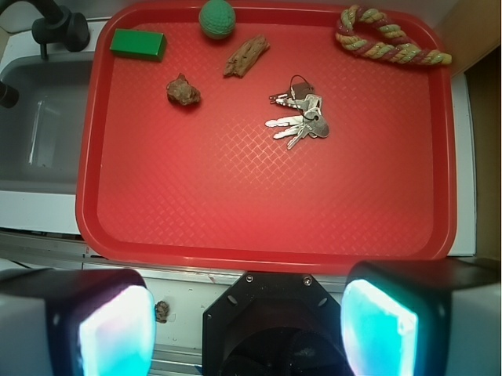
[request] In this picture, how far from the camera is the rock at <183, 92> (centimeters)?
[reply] I'd say 27.1 centimeters.
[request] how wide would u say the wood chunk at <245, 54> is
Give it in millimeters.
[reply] About 24 millimeters.
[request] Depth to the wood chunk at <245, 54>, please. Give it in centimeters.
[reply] 28.1 centimeters.
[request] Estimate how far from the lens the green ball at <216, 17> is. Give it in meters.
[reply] Close to 0.269 meters.
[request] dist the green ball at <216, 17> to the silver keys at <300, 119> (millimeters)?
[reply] Roughly 142 millimeters in a straight line.
